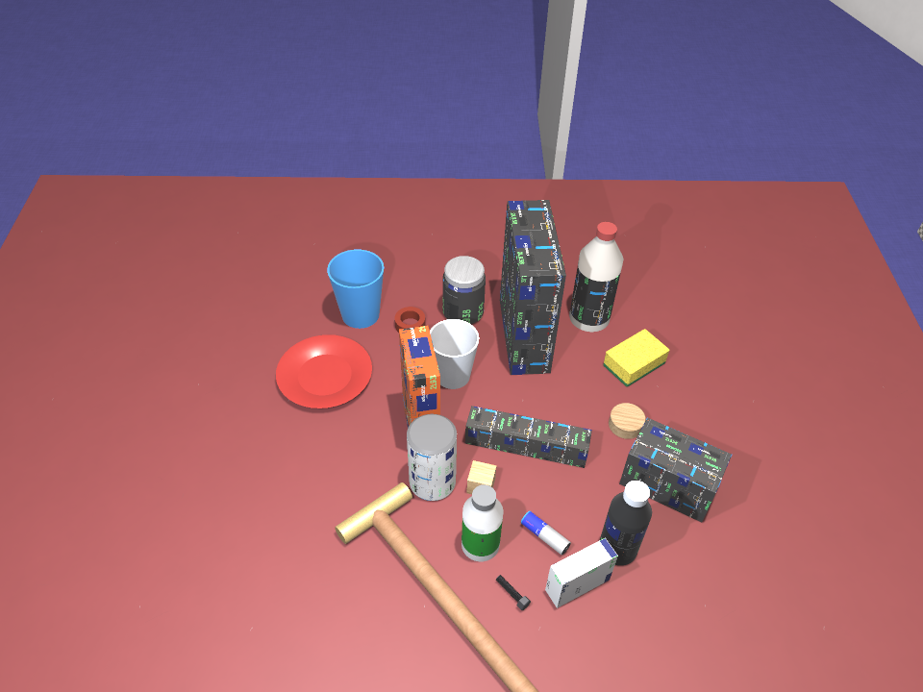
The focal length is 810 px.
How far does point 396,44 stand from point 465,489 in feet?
9.121

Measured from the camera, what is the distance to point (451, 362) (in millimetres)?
1204

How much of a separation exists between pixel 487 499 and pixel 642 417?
0.331 m

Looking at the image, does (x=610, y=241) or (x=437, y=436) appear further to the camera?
(x=610, y=241)

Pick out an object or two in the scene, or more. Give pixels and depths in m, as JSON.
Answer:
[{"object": "battery", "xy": [545, 532], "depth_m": 1.082}, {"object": "hammer", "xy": [433, 582], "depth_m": 1.027}]

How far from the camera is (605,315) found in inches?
52.39

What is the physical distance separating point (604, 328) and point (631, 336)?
6.7 centimetres

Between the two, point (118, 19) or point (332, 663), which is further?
point (118, 19)

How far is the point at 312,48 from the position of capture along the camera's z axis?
3.439 m

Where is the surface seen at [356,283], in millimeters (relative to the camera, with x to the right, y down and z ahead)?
(-176, -106, 1358)

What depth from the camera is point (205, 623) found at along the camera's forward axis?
1013mm

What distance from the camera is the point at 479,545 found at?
104.1cm

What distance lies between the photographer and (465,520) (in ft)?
3.336

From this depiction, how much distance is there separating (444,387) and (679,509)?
15.49 inches

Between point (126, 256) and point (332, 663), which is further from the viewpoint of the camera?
point (126, 256)

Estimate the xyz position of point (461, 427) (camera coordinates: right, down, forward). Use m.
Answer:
(0.001, 0.122, 1.219)

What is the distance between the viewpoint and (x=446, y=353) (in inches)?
50.44

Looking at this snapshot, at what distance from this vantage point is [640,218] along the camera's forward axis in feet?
5.085
